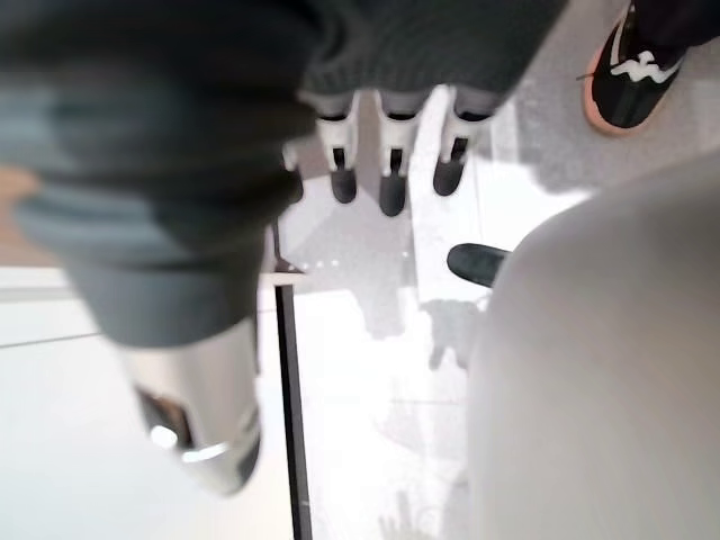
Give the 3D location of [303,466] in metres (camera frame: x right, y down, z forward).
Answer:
(-0.093, 0.420, 0.836)

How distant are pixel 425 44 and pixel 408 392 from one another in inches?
27.24

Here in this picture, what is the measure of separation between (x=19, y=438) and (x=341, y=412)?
0.57 meters

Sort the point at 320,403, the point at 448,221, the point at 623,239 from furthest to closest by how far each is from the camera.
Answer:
the point at 320,403 → the point at 448,221 → the point at 623,239

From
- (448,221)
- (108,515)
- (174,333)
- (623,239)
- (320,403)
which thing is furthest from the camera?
(320,403)

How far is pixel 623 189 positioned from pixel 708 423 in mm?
93

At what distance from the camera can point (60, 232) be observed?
0.184 feet

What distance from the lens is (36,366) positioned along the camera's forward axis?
0.33m

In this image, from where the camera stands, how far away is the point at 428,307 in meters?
0.69

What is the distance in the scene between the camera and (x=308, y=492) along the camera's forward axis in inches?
32.72

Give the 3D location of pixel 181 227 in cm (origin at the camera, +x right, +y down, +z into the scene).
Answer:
(-2.6, -1.0, 5.8)

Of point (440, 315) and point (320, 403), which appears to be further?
point (320, 403)

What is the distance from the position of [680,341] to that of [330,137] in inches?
5.68

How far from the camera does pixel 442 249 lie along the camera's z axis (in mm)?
670

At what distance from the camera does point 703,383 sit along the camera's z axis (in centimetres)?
9.6

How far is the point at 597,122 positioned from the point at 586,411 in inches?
23.66

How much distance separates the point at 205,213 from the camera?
0.06 meters

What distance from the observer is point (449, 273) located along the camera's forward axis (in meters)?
0.67

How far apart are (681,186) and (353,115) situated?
0.12 meters

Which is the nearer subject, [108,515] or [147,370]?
[147,370]

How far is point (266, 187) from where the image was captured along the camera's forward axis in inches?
2.52

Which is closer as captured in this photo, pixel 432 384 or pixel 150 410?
pixel 150 410

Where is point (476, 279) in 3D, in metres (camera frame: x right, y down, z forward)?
(0.231, -0.013, 0.615)
